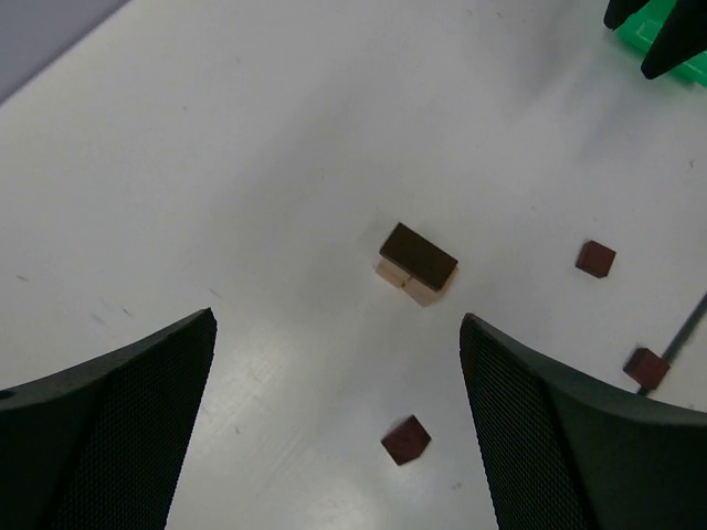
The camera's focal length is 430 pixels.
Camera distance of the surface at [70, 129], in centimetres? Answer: 46.2 cm
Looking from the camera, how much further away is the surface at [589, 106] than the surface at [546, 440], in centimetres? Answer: 40.9 cm
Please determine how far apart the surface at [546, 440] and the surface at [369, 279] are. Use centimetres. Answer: 36.1 cm
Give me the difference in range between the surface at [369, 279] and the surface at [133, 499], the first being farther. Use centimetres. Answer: 34.5 cm
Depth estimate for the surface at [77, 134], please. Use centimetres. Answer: 46.1 cm
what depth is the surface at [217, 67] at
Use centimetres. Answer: 48.3 cm
